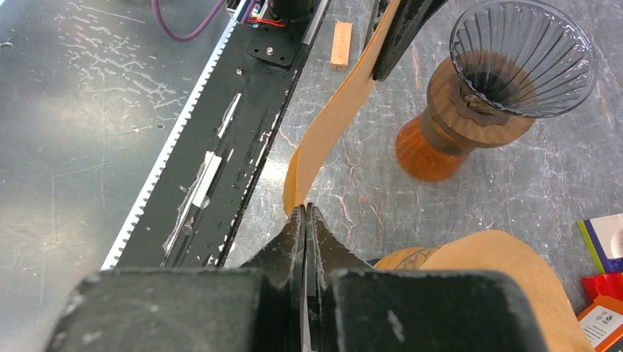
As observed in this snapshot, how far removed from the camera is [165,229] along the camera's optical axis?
0.390m

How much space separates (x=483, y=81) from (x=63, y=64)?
547 mm

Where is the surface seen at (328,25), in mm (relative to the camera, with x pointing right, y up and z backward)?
(28, 233, -484)

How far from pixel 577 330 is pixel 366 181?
274 mm

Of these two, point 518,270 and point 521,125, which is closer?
point 518,270

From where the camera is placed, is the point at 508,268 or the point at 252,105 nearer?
the point at 508,268

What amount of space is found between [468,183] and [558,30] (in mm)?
207

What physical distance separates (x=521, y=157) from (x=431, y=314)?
485 millimetres

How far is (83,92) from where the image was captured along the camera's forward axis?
44.1 centimetres

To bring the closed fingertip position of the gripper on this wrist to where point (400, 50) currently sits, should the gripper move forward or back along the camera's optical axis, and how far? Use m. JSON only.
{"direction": "back", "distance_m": 0.027}

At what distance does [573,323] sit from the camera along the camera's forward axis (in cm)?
15.8

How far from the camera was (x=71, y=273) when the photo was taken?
37.4 cm

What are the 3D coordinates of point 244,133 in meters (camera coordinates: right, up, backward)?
(-0.089, 0.059, -0.430)

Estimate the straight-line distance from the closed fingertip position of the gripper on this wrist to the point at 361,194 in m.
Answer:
0.269

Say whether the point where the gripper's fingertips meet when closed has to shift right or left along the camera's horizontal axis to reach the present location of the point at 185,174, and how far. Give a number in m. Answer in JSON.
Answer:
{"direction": "left", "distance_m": 0.159}

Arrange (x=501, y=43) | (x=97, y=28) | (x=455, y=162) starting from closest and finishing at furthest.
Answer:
(x=501, y=43)
(x=455, y=162)
(x=97, y=28)

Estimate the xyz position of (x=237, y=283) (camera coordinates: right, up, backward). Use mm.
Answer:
(-8, -11, -34)

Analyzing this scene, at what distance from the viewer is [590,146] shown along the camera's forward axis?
435 mm

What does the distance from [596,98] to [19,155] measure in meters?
0.801

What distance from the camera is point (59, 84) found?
44.4cm

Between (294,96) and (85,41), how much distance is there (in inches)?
12.74

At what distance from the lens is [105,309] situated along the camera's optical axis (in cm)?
3.2

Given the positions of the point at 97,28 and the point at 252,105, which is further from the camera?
the point at 97,28

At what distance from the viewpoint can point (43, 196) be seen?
0.399 metres

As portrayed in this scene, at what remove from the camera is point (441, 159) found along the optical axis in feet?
1.251

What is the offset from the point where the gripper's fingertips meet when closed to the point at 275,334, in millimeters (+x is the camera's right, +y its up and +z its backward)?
(-4, -8, 100)

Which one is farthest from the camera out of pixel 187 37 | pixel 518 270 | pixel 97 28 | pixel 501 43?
pixel 97 28
